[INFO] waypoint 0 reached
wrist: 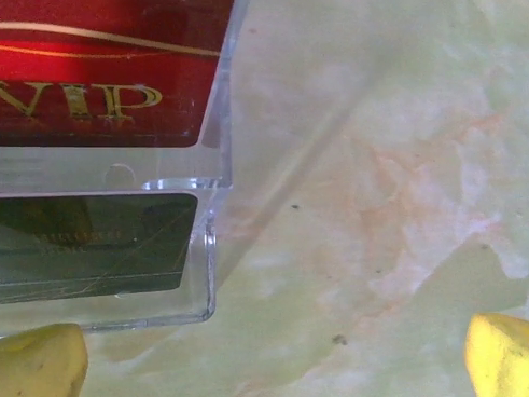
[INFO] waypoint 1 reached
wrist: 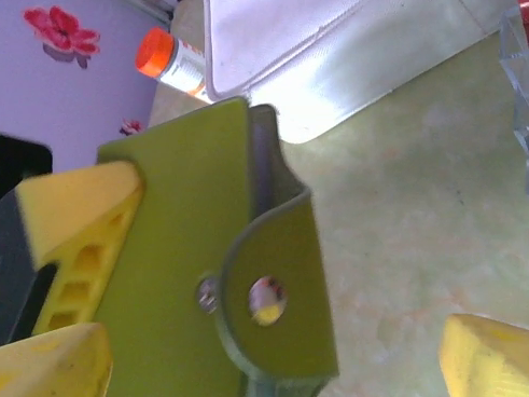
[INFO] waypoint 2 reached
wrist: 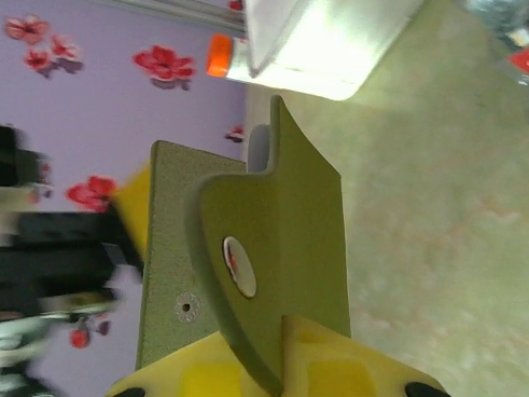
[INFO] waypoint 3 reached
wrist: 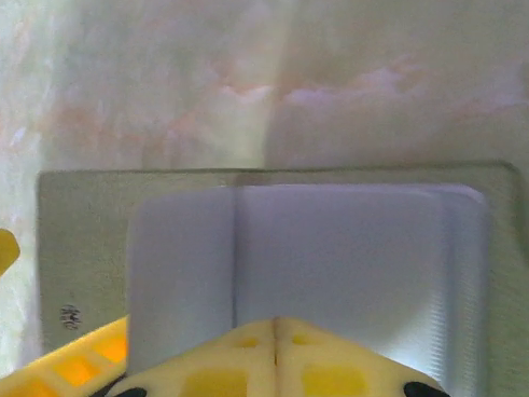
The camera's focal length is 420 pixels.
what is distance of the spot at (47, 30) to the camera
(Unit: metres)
Around 0.242 m.
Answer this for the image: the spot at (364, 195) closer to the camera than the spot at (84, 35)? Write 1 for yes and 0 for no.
1
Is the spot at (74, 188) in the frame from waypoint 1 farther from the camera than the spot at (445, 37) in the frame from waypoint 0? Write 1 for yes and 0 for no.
0
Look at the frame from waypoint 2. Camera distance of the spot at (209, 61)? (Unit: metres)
Around 0.526 m.
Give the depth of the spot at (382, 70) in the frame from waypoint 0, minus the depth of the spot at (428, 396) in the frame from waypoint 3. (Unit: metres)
0.081 m.
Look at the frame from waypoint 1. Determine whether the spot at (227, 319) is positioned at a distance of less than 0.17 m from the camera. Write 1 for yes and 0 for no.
1
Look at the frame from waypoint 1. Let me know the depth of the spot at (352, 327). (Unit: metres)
Around 0.312 m.
